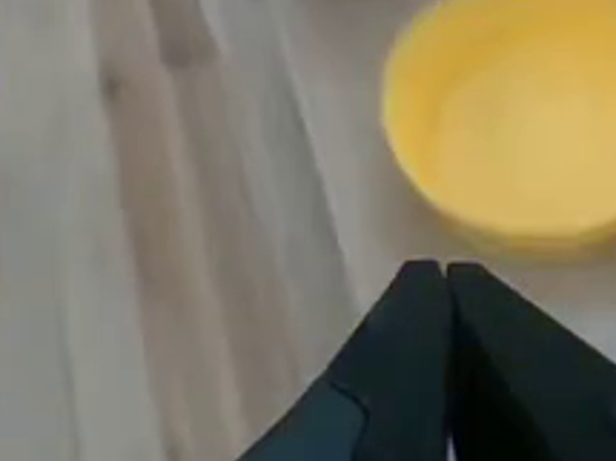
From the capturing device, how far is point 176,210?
1.894 feet

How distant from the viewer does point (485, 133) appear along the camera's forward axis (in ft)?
1.254

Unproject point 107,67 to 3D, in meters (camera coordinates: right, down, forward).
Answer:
(-0.136, -0.112, 0.633)

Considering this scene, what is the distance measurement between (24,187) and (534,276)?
1.166 ft

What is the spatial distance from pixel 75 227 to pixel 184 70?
0.422ft

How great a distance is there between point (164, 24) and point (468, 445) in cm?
58.7

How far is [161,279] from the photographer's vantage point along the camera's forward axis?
559 mm

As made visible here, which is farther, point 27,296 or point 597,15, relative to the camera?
point 27,296

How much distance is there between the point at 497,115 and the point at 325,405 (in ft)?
1.087

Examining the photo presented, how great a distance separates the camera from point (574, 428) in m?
0.067

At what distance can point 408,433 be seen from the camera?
0.068 metres

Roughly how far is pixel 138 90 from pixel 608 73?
0.344 meters

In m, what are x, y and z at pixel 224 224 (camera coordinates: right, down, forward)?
(-0.049, -0.005, 0.569)

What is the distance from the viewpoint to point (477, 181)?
361 millimetres

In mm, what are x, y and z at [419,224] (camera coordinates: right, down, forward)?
(47, -3, 388)

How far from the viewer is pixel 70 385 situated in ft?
1.763

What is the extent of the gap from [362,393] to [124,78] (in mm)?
579

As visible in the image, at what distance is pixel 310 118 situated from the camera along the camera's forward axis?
0.417 m

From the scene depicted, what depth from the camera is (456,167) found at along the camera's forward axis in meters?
0.364
